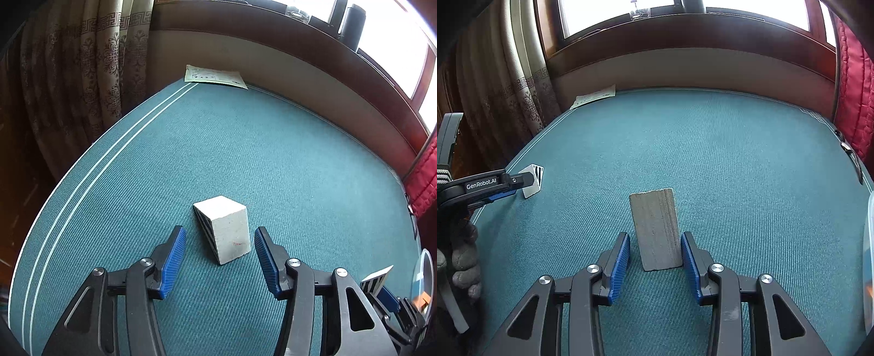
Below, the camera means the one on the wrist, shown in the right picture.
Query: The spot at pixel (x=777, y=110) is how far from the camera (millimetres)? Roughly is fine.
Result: approximately 270 mm
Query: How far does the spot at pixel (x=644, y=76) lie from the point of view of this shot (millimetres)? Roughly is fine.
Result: approximately 430 mm
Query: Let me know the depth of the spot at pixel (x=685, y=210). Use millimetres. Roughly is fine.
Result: approximately 148 mm
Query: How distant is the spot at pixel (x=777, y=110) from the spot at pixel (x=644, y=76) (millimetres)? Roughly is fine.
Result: approximately 387 mm
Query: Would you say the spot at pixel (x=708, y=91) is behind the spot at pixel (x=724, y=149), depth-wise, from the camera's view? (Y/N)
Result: Y
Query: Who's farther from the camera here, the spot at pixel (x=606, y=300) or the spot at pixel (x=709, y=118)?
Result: the spot at pixel (x=709, y=118)
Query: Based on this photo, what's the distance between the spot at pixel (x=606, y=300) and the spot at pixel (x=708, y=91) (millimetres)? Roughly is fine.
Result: approximately 440 mm
